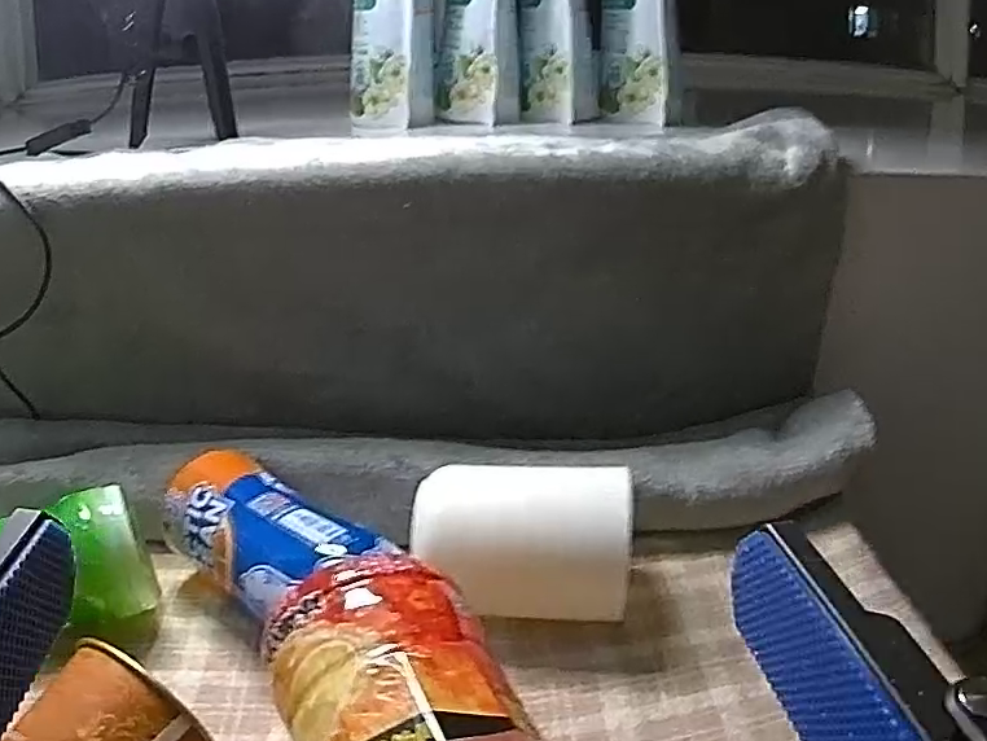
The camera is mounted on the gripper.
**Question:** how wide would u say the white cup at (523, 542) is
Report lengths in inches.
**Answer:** I'd put it at 4 in.

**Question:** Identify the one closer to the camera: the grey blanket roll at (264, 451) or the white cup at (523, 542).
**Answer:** Going with the white cup.

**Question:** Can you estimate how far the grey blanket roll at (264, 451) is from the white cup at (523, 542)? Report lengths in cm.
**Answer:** 15 cm or so.

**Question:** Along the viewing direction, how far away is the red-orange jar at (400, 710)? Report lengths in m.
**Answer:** 0.22 m from the camera.

